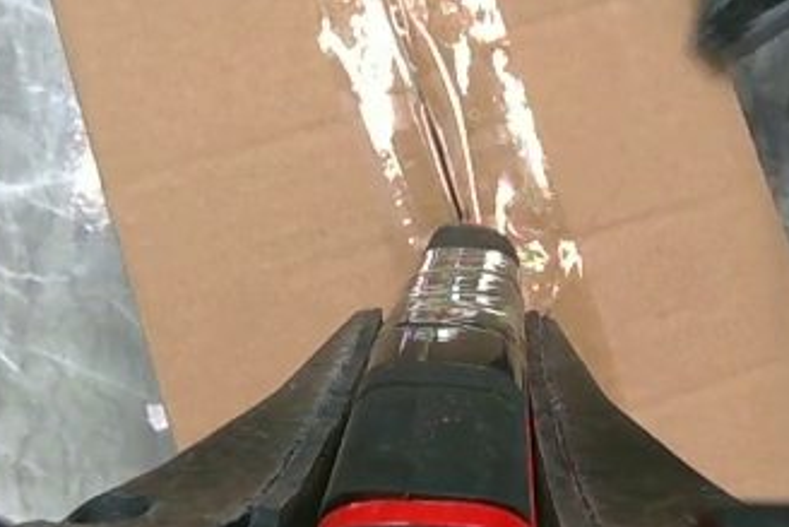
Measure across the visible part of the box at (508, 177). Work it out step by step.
Physical size ≈ 15.7 cm
Endpoints: (134, 284), (740, 112)
Apparent size = √((740 - 134)² + (284 - 112)²) = 630 px
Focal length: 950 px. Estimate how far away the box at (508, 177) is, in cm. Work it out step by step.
Distance from the camera = focal length · physical size / apparent size = 950 · 15.7 / 630 = 23.7 cm
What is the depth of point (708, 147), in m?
0.245
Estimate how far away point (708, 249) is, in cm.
24.1
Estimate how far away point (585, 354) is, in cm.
23.2
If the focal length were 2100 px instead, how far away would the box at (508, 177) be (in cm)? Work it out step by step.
Distance from the camera = focal length · physical size / apparent size = 2100 · 15.7 / 630 = 52.3 cm
